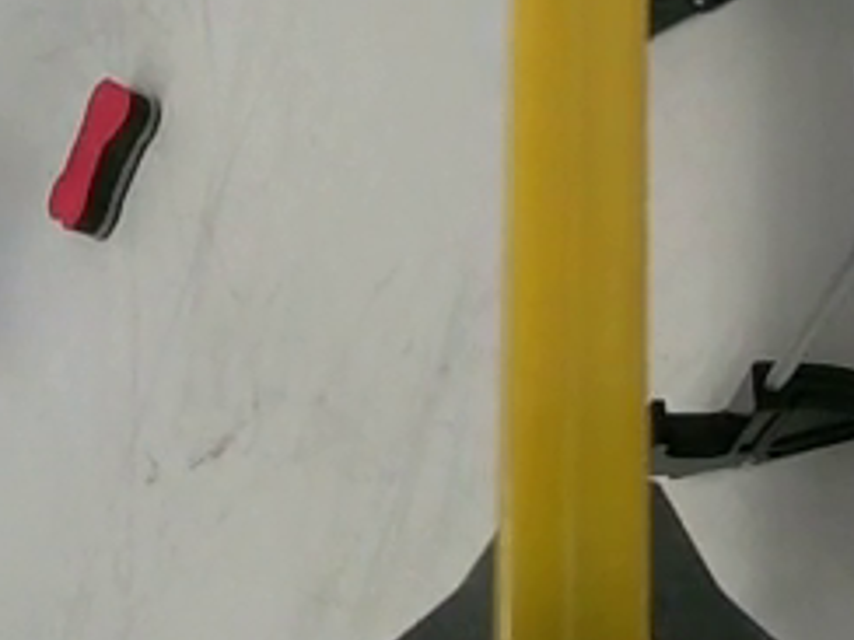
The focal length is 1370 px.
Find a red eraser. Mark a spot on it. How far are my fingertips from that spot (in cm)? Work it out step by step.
Where the fingertips would meet: at (589, 515), depth ≈ 14.9 cm
Red eraser: at (120, 124), depth ≈ 62.8 cm
Forward = object depth − fingertip depth = 62.8 − 14.9 = 47.9 cm
Right of the fingertips ≈ -22.1 cm
Down from the fingertips ≈ -12.4 cm
Straight-line distance = √(forward² + right² + down²) = √(47.9² + (-22.1)² + (-12.4)²) = 54.2 cm
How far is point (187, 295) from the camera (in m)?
0.588
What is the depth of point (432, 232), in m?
0.490
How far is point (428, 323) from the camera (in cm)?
48.0
